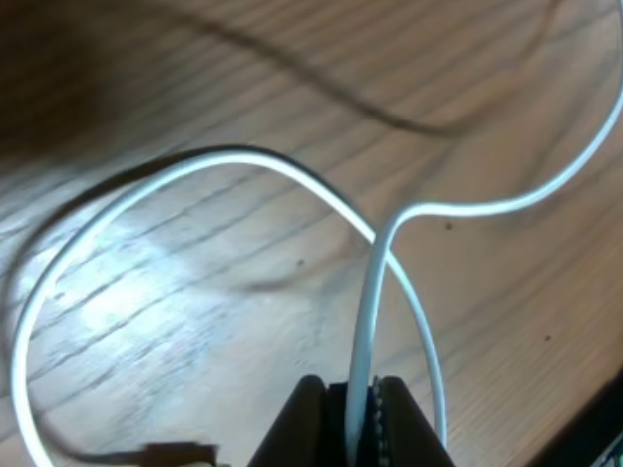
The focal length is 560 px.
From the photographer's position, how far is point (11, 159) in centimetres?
11.4

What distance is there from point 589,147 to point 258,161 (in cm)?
14.1

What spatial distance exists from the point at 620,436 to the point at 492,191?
188 mm

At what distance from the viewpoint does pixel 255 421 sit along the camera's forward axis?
0.176 metres

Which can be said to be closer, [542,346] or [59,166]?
[59,166]

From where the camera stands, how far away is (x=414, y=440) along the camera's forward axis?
7.0 centimetres

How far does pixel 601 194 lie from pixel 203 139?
176mm

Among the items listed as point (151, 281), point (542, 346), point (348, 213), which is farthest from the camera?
point (542, 346)

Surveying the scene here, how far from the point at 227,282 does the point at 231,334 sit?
1.6 cm

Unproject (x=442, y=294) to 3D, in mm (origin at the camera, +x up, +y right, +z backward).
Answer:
(-22, 47, -199)

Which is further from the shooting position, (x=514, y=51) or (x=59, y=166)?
(x=514, y=51)

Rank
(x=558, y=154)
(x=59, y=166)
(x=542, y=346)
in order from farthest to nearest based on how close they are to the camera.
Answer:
(x=542, y=346) > (x=558, y=154) > (x=59, y=166)

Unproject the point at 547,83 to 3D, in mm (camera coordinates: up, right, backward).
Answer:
(51, 81, -185)

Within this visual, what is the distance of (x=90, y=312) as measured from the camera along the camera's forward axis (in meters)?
0.135

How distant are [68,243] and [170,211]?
23mm

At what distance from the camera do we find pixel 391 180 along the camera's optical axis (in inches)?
6.54

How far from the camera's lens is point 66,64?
0.368ft

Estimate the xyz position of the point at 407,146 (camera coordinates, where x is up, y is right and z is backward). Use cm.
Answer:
(2.6, 2.9, -16.4)

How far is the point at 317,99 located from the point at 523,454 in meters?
0.226

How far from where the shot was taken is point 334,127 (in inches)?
5.86

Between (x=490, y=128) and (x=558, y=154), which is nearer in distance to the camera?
(x=490, y=128)

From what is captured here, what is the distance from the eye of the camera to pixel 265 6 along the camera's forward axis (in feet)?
0.416

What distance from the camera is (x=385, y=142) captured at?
159 millimetres
